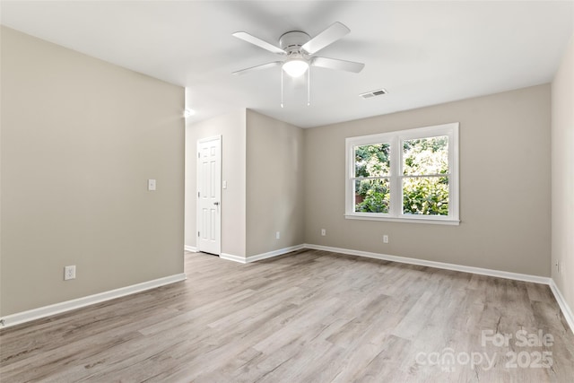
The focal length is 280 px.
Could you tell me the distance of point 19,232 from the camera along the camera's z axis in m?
2.37

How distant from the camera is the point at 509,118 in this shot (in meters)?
3.69

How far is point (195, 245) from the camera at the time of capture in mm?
5383

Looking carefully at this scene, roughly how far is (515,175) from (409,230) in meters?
1.58

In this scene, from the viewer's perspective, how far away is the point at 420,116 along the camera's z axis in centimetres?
442

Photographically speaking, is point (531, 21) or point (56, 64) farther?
point (56, 64)

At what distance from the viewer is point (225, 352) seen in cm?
194

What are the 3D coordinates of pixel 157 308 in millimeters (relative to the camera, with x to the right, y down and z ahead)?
(-1258, 1132, 2688)

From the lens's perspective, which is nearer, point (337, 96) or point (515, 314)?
point (515, 314)

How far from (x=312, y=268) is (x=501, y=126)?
327 centimetres

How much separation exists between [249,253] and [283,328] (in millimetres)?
2343

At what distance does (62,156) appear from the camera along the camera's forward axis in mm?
2623

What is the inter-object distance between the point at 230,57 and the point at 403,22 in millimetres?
1629

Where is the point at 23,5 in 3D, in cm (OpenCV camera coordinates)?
(-197, -139, 207)

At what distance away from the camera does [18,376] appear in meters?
1.68

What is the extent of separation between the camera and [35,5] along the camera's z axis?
6.79 feet

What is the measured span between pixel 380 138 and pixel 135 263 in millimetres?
4141

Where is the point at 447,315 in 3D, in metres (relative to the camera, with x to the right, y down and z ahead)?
(1.49, 1.14, 2.56)

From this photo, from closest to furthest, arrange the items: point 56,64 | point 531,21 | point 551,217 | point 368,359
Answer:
point 368,359 < point 531,21 < point 56,64 < point 551,217

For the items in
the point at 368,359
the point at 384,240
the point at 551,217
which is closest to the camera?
the point at 368,359

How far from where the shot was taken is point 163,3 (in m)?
2.03

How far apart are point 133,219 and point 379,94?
353cm

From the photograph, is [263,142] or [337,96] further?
[263,142]
